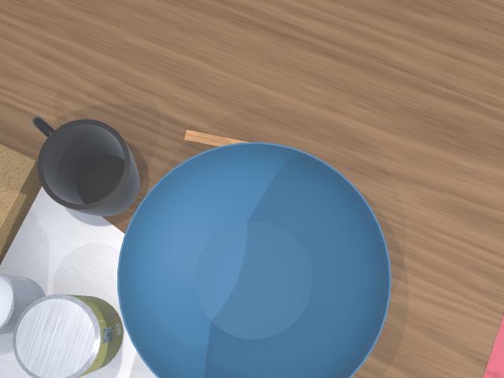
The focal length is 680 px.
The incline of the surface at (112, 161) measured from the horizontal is 0°.
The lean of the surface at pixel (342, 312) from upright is 49°.
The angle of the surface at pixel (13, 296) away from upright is 0°.
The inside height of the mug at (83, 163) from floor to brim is 9.3 cm.
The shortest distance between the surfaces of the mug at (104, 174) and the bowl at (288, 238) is 1.9 cm.
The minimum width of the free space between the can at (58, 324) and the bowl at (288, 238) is 1.8 cm.
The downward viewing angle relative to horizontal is 80°.
